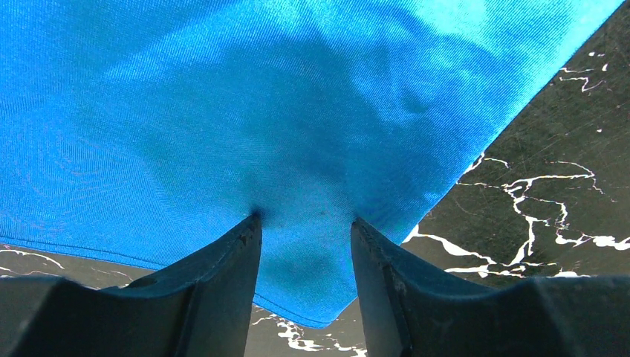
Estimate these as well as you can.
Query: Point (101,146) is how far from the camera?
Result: 11.6 centimeters
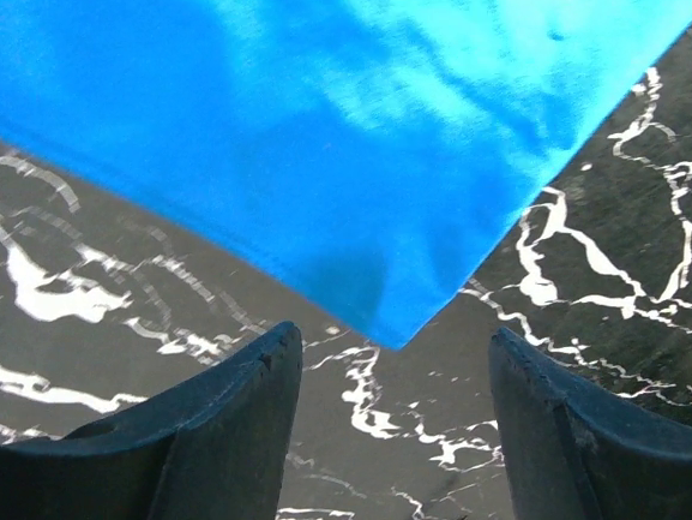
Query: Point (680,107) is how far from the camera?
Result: 17.8 centimeters
